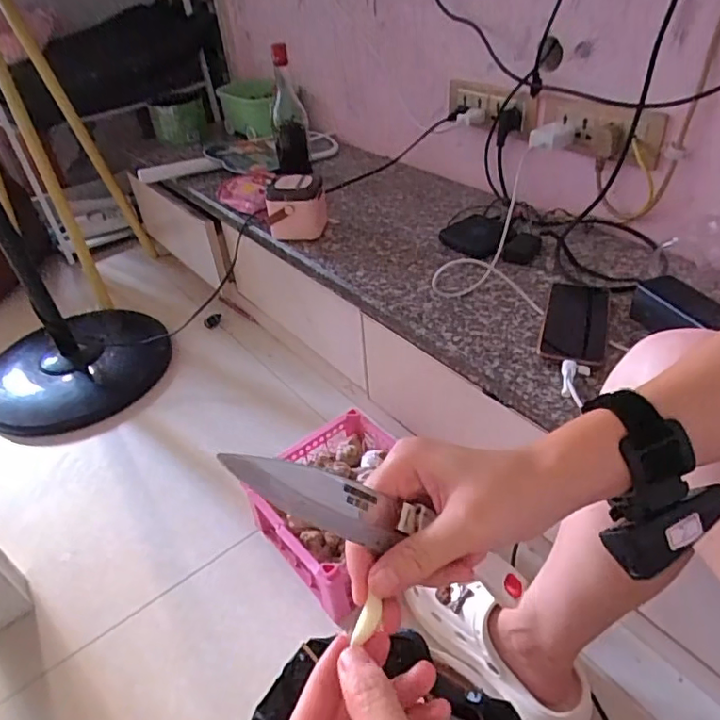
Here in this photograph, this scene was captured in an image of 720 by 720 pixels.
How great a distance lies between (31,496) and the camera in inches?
38.43

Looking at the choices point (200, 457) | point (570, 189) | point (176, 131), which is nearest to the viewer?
point (570, 189)

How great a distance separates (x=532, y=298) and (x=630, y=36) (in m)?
0.447

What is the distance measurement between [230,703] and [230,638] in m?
0.077

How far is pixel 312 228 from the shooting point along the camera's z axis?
955 millimetres

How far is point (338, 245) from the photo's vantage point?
3.083 feet

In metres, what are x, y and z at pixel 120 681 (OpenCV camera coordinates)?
(-0.313, 0.420, 0.719)

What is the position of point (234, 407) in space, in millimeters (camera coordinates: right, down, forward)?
(-257, 97, 1123)

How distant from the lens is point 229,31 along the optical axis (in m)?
1.624

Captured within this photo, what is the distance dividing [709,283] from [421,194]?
55.0 centimetres

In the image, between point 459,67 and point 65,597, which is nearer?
point 65,597

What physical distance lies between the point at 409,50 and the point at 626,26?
39.9cm

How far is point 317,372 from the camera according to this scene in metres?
1.139

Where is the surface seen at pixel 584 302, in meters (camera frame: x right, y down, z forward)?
(0.438, -0.111, 1.072)

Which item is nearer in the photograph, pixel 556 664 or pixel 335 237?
pixel 556 664

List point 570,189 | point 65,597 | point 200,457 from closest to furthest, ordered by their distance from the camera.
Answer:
point 65,597
point 570,189
point 200,457

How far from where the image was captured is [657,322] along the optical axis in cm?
66.8

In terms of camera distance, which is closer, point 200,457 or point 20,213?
point 200,457

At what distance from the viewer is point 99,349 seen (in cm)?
124.5

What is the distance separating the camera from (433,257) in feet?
2.960

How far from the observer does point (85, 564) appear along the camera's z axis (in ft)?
2.831

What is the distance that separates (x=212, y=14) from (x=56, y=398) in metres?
1.238

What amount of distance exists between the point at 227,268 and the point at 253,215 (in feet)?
0.778
